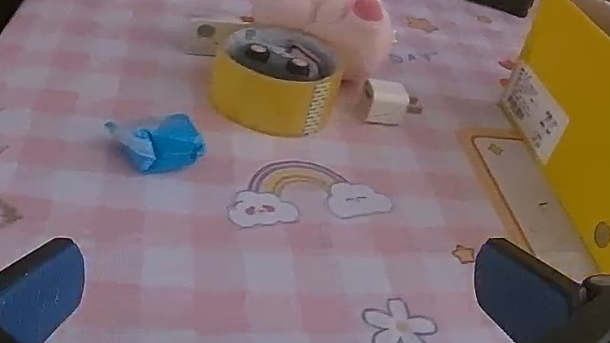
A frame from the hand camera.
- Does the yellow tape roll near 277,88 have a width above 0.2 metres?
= nope
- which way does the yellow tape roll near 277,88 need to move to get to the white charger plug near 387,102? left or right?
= right
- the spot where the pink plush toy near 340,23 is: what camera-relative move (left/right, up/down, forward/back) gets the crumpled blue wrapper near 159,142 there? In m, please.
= right by 0.114, up by 0.081, forward by 0.096
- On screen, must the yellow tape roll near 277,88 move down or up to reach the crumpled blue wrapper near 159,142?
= down
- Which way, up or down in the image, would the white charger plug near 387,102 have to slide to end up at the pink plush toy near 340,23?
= up
